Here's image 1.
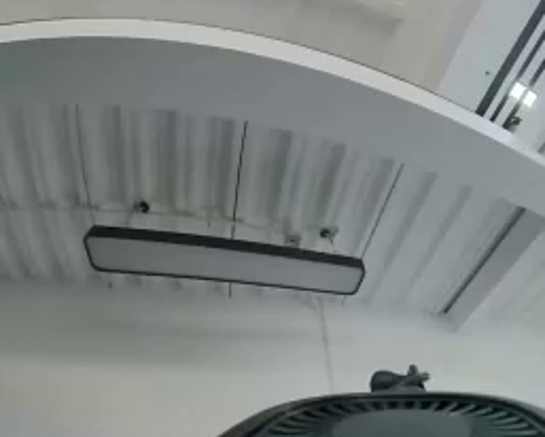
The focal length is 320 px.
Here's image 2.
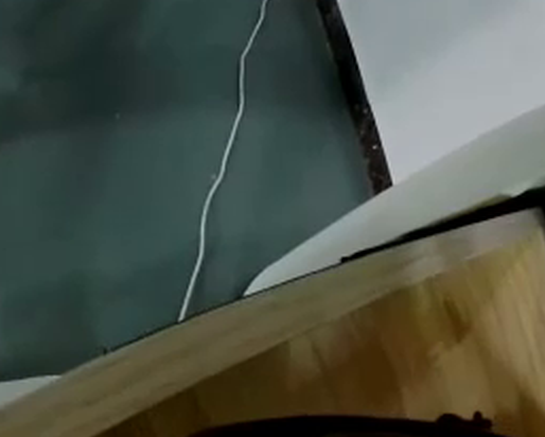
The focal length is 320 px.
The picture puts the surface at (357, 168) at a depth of 0.98 m.
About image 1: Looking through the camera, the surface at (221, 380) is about 1.55 m away.
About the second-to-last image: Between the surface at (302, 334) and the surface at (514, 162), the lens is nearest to the surface at (514, 162).
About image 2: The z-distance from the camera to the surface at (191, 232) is 0.74 m.
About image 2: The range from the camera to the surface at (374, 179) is 0.98 m.
